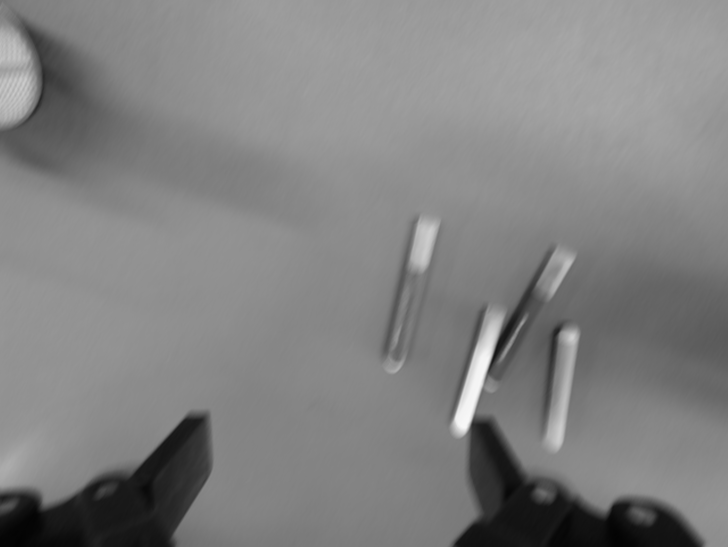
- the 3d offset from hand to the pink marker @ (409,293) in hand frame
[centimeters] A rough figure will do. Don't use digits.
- four centimetres right, four centimetres up and eighteen centimetres forward
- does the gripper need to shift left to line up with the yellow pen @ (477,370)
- nope
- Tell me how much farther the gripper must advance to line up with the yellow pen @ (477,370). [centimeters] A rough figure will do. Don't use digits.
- twenty centimetres
